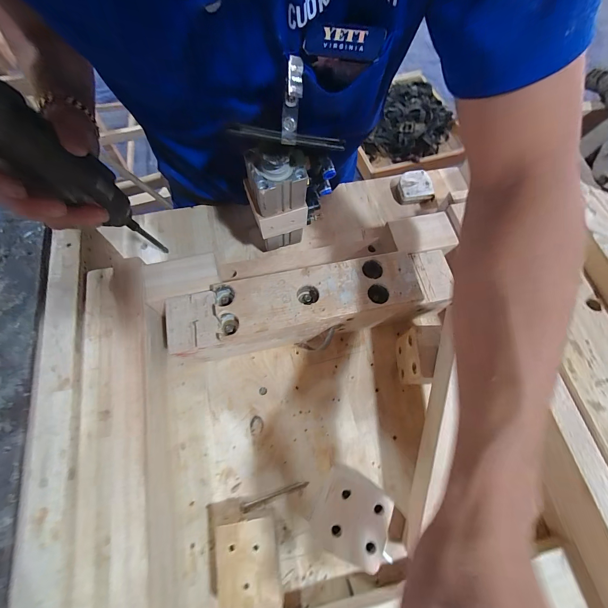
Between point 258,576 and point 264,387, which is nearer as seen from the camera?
point 258,576

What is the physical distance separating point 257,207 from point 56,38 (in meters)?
0.256

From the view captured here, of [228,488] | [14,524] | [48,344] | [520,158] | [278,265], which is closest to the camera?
[520,158]

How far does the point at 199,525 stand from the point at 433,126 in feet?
6.002

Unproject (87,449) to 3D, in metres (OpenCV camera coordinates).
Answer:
(-0.200, 0.135, 0.274)

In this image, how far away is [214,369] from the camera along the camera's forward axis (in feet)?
1.241

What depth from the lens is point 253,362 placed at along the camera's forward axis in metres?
0.380

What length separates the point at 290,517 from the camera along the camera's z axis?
321 millimetres

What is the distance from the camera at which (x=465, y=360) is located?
20.2 cm

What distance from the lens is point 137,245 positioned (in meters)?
0.436

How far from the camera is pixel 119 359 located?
0.299 metres

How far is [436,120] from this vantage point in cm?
152.6

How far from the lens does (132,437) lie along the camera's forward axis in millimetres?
270

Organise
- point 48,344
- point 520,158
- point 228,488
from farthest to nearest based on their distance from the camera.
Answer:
1. point 228,488
2. point 48,344
3. point 520,158

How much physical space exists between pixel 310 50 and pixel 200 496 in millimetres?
424

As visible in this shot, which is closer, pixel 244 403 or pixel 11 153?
pixel 11 153

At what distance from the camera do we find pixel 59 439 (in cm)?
26.8

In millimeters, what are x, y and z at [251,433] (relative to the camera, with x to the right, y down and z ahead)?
(-62, 153, 350)

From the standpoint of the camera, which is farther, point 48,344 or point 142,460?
point 48,344

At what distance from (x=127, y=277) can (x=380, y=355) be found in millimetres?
318

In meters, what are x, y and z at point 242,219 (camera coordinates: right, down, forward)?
(-0.095, -0.130, 0.456)

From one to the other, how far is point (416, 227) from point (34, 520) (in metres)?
0.477

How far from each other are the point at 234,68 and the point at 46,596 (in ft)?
1.411
